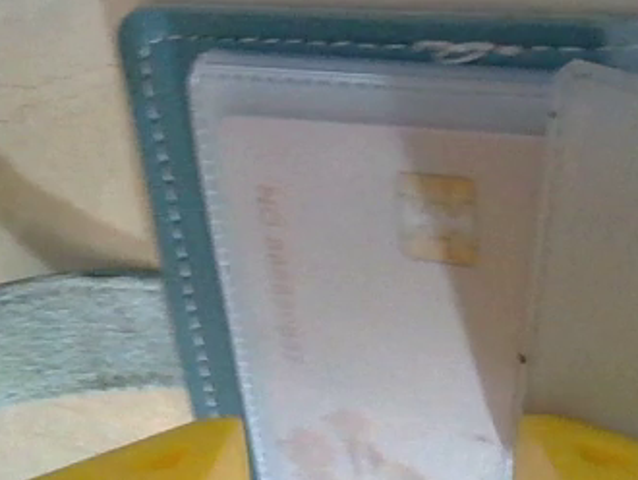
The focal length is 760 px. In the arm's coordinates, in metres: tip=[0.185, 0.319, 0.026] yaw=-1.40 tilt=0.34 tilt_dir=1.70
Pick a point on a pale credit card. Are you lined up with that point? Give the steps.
Pale credit card: at (358, 283)
Going straight down, the gripper lands at: (407, 394)
Error right in the picture ≈ -0.006 m
Error up in the picture ≈ 0.016 m
Picture right, in the arm's axes = (cos(yaw), sin(yaw)) = (cos(-1.40), sin(-1.40)) = (0.170, -0.985)
Picture up, in the arm's axes = (-sin(yaw), cos(yaw)) = (0.985, 0.170)
Move = error right × picture right + error up × picture up = -0.006 × (0.170, -0.985) + 0.016 × (0.985, 0.170) = (0.015, 0.009) m
New position = tip + move = (0.185, 0.319) + (0.015, 0.009) = (0.200, 0.328) m
Length of the move = √(0.015² + 0.009²) = 0.017 m
Lined up (within 0.02 m)? 0.017 < 0.02, so yes
